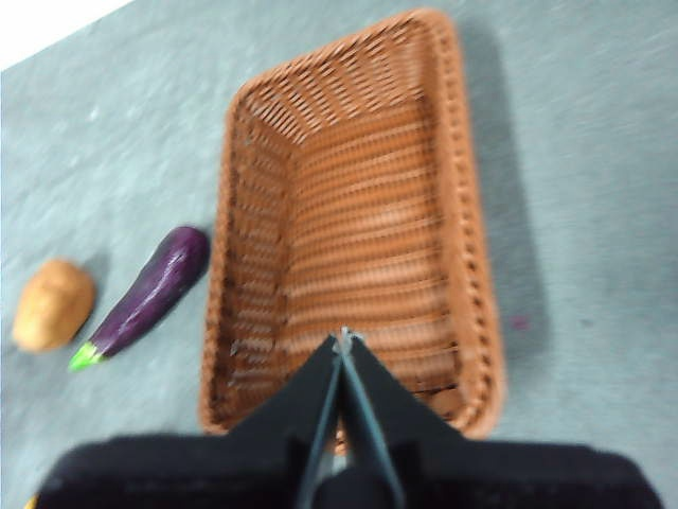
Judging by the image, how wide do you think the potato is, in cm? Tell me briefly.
About 6.4 cm, judging by the image.
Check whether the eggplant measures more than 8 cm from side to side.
Nope
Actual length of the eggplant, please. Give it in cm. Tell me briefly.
I'd put the eggplant at 16.6 cm.
